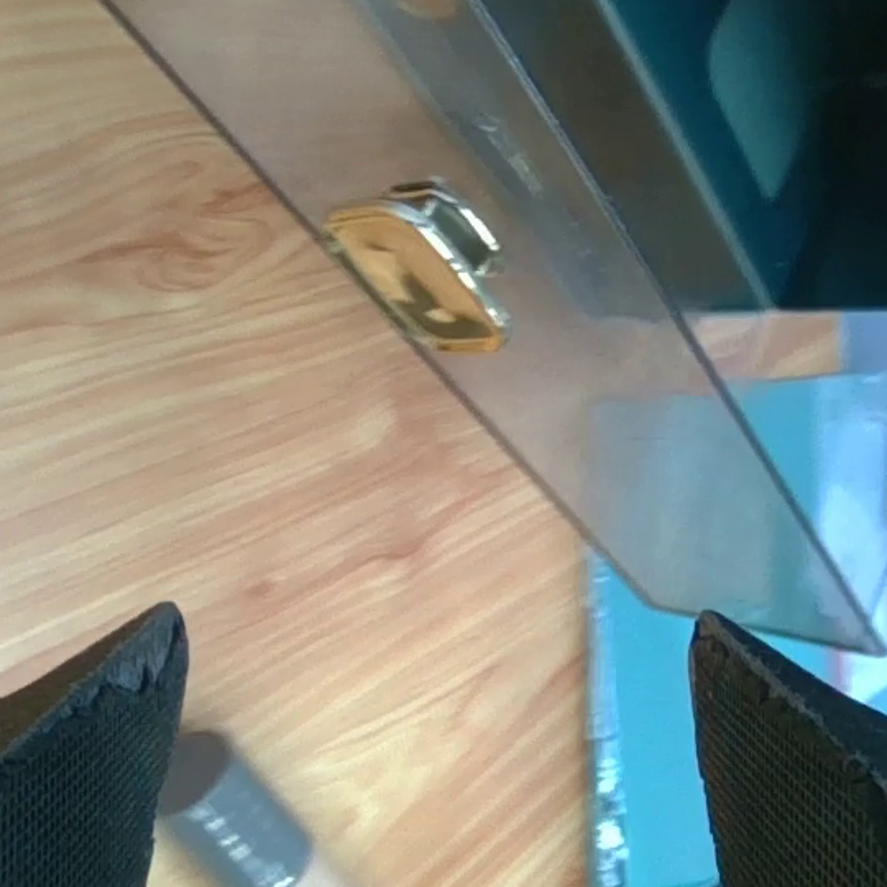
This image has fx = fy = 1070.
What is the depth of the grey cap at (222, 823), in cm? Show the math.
Physical span ≈ 2.6 cm
Edge pixels: (191, 851), (266, 785)
Span in pixels = √((266 - 191)² + (851 - 785)²) = 100 px
Depth = focal length · physical span / span in pixels = 1070 · 2.6 / 100 = 27.8 cm
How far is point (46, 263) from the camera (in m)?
0.268
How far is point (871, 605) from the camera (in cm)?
62.6
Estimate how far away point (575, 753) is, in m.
0.453
